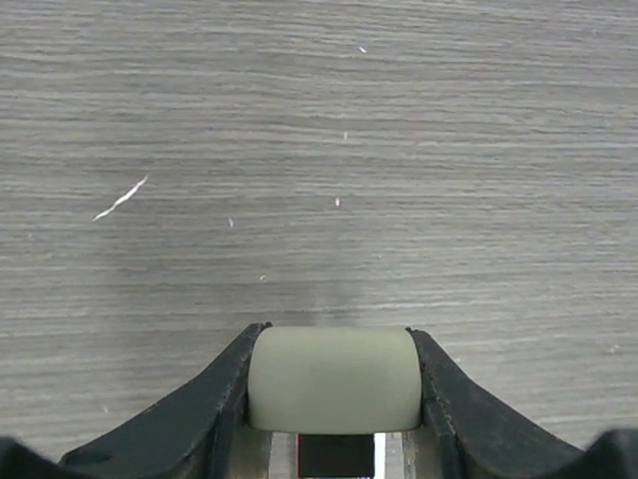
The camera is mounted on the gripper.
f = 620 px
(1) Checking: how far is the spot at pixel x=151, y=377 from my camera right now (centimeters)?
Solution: 23.8cm
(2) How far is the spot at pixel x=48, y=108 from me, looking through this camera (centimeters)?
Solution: 23.9cm
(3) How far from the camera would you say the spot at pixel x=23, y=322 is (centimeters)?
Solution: 23.3cm
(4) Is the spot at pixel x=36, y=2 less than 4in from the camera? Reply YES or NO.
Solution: NO
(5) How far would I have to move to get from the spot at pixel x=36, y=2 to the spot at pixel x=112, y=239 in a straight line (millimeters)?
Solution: 93mm
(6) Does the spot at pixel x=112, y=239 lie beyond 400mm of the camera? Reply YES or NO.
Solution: NO
